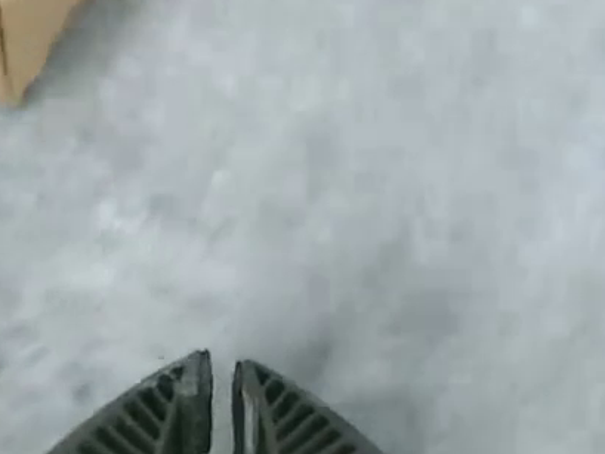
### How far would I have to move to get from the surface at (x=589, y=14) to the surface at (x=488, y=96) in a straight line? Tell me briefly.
The distance of the surface at (x=589, y=14) from the surface at (x=488, y=96) is about 2.8 inches.

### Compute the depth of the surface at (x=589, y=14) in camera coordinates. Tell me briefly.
From where the picture was taken, the surface at (x=589, y=14) is about 11.0 inches away.

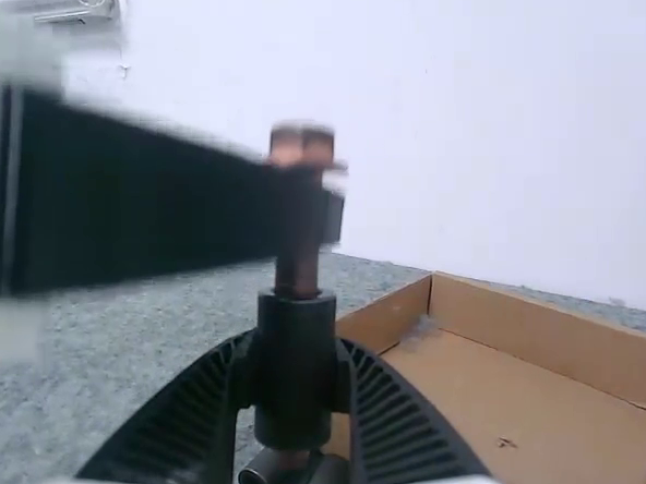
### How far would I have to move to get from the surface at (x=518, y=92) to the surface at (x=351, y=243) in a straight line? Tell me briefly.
The distance of the surface at (x=518, y=92) from the surface at (x=351, y=243) is about 8.5 inches.

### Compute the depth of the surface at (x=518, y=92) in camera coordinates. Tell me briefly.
From where the picture was taken, the surface at (x=518, y=92) is about 16.1 inches away.

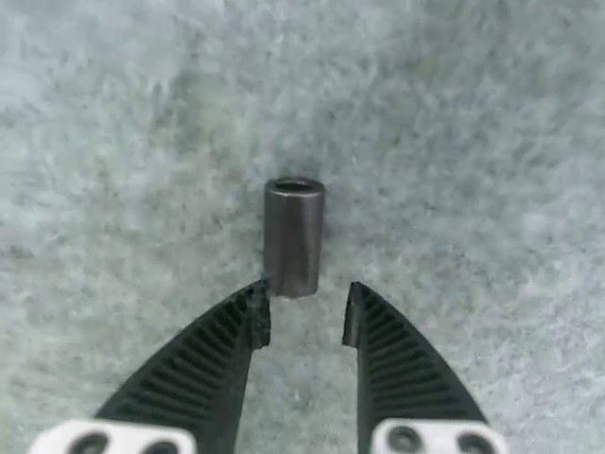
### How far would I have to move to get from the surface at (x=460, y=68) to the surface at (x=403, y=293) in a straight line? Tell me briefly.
The distance of the surface at (x=460, y=68) from the surface at (x=403, y=293) is about 3.0 inches.

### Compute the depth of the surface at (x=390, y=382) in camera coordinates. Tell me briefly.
From where the picture was taken, the surface at (x=390, y=382) is about 3.6 inches away.

